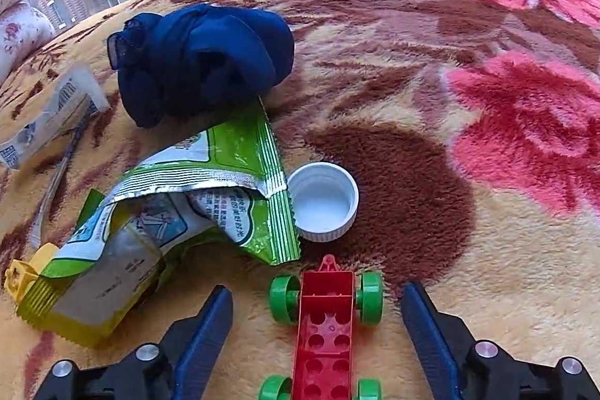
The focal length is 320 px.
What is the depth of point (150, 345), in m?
0.075
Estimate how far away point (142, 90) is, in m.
0.145
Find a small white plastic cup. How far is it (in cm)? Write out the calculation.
Pixel: (323, 191)
Endpoints: (317, 162), (334, 240)
Size in the image = √((334 − 317)² + (240 − 162)²) = 80 px
Physical size ≈ 3.4 cm
Depth = focal length × physical size ÷ size in the image = 320 × 3.4 ÷ 80 = 13.6 cm
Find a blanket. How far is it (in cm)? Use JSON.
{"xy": [498, 100], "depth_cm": 16.1}
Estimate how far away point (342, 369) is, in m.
0.098
